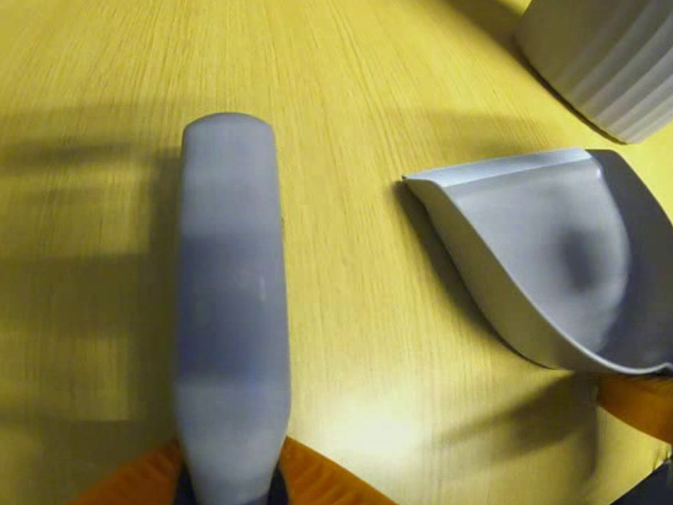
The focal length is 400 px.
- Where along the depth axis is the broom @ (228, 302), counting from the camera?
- Around 10.3 centimetres.
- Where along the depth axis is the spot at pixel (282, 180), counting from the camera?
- Around 19.8 centimetres.
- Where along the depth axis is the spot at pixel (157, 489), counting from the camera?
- Around 8.3 centimetres.
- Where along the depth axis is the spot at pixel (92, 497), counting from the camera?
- Around 7.1 centimetres.
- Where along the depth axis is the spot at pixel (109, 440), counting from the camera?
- Around 13.2 centimetres.
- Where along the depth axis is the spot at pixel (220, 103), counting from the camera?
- Around 20.4 centimetres.
